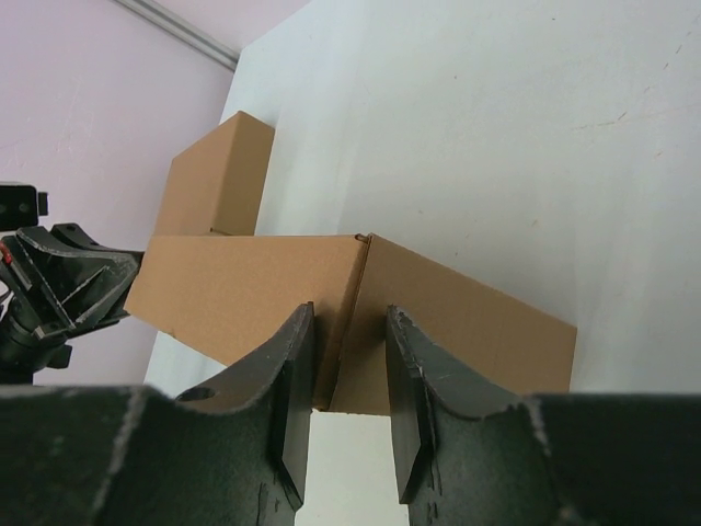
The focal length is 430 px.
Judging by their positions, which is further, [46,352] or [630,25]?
[46,352]

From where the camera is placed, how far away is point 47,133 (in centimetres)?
70.1

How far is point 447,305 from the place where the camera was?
16.7 centimetres

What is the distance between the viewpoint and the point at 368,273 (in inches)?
5.59

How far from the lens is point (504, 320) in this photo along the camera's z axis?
194mm

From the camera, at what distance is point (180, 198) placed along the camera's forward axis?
2.290 ft

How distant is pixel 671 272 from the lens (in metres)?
0.227

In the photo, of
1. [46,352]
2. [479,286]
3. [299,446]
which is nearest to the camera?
[299,446]

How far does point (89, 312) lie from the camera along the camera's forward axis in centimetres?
35.9

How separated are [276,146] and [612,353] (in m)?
0.525

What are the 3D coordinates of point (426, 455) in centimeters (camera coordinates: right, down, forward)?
(1.0, 2.7, 6.2)

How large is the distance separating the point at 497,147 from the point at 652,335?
175mm

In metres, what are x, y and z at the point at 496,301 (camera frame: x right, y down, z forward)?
(0.063, 0.016, 0.190)

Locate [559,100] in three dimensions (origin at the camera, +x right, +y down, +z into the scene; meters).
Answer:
(0.145, -0.118, 0.303)

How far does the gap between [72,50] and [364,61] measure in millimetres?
546

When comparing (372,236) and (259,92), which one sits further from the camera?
(259,92)

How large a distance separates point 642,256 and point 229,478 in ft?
0.849

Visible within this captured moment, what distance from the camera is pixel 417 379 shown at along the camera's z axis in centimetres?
8.4

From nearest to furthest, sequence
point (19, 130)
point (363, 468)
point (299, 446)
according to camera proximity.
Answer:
point (299, 446), point (363, 468), point (19, 130)

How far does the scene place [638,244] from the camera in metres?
0.242

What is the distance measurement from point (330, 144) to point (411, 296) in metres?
0.404

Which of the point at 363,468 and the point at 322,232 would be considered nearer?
the point at 363,468

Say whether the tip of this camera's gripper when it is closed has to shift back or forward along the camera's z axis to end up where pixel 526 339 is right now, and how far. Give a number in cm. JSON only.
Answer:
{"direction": "forward", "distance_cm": 5.8}

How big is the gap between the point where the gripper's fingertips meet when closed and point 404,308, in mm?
19

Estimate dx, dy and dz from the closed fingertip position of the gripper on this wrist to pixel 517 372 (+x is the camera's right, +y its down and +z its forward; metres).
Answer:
(0.079, 0.033, 0.054)

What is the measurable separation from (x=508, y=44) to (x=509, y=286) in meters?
0.205

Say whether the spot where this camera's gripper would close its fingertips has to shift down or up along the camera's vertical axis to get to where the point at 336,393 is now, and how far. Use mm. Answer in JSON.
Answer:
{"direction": "down", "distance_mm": 24}
